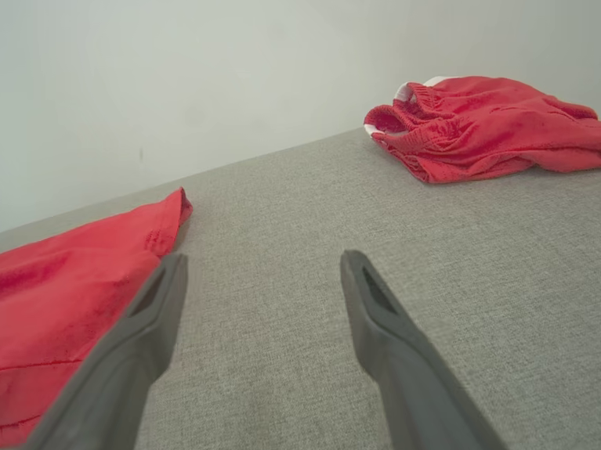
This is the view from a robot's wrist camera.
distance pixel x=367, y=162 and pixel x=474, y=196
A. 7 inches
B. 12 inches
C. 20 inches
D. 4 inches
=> D. 4 inches
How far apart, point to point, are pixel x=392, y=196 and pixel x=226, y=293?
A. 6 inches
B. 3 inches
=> A. 6 inches
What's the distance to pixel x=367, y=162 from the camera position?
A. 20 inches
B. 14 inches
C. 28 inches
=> B. 14 inches
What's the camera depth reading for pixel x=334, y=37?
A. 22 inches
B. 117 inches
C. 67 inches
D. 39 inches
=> A. 22 inches
